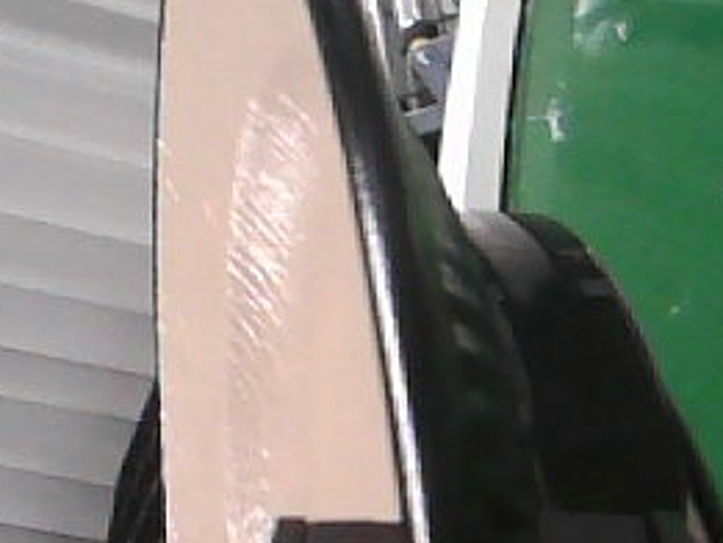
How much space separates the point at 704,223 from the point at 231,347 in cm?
52.1

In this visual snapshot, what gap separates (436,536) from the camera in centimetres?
10.2

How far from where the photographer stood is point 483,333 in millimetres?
120

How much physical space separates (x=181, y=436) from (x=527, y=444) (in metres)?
0.19

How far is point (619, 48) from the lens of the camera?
900mm

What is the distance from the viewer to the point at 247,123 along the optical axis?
232 mm

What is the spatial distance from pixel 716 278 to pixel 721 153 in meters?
0.07

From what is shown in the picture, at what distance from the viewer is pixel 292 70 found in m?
0.21

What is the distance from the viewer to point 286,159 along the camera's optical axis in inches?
8.80

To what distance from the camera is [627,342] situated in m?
0.15

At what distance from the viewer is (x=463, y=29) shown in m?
1.12

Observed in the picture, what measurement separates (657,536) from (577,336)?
0.05 m

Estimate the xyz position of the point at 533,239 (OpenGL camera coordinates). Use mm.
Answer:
(21, 4, -170)

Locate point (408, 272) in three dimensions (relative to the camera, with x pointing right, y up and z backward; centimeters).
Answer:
(0.4, 0.0, -11.0)

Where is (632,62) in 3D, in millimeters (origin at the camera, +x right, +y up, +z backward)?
(176, 135, -876)

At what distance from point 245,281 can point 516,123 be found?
83.3 centimetres

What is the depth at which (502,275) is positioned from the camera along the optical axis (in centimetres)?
16.0
